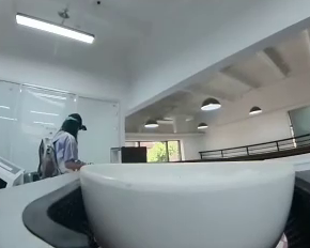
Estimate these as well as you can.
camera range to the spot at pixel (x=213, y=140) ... 734.3 centimeters
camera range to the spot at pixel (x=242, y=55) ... 176.5 centimeters
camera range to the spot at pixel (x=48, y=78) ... 362.0 centimeters
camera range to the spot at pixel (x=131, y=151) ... 241.2 centimeters
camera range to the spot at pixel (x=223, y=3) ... 185.5 centimeters
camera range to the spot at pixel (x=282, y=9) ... 117.3 centimeters
